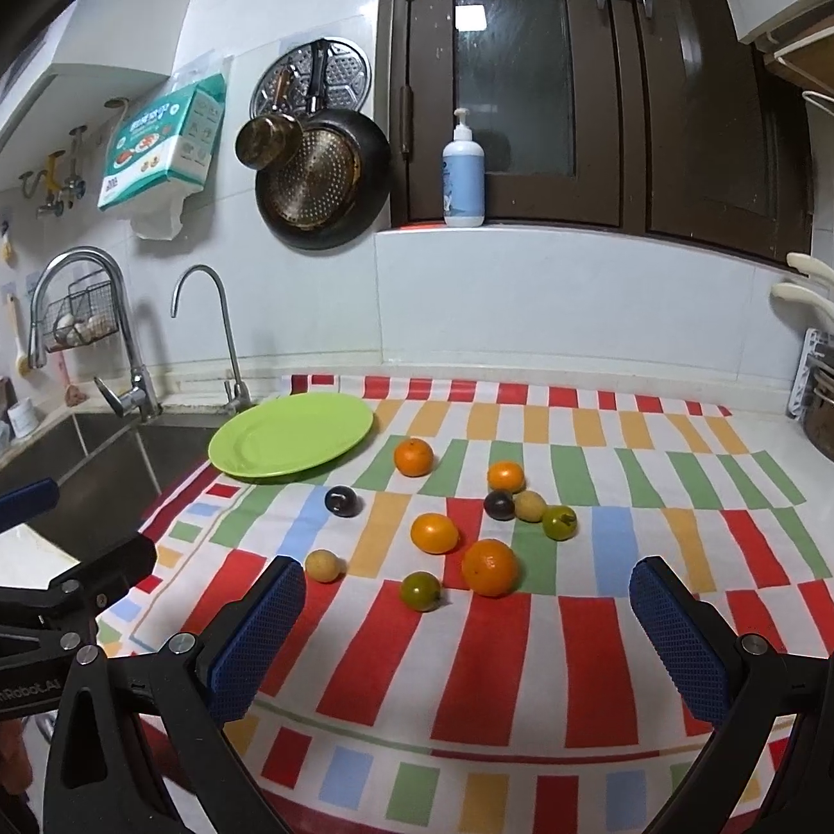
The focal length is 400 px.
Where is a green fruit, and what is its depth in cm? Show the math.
Pixel: (421, 589)
Edges: (399, 591), (441, 591)
Span in the image = 441 - 399 = 42 px
True span ~ 2.8 cm
Distance from the camera = focal length * true span / span in the image = 400 * 2.8 / 42 = 26.7 cm
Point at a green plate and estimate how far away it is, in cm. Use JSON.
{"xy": [296, 432], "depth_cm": 48.1}
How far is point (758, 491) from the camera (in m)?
0.361
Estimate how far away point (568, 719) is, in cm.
18.2
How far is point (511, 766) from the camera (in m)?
0.158
